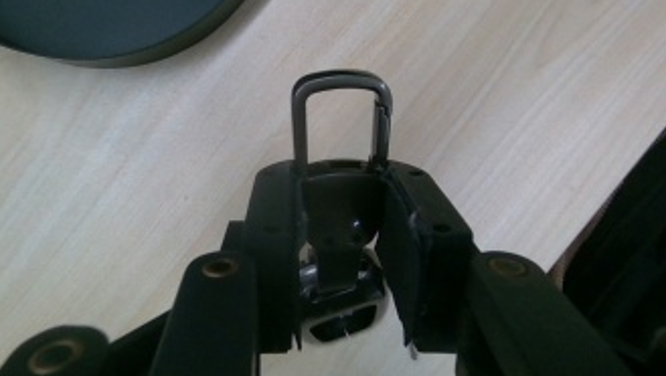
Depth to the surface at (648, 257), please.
approximately 29.1cm
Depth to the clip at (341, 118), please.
approximately 19.9cm
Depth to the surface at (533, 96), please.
approximately 21.3cm
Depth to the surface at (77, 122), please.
approximately 17.8cm
